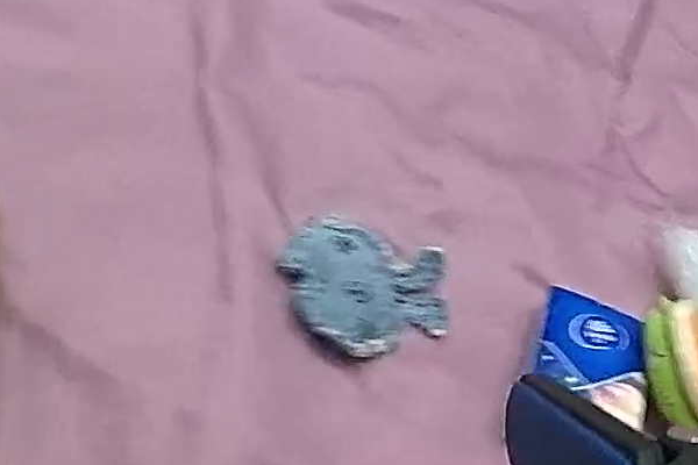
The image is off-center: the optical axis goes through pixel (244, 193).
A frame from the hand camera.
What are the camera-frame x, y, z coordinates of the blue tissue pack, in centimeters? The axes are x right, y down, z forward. (14.1, 6.7, 32.0)
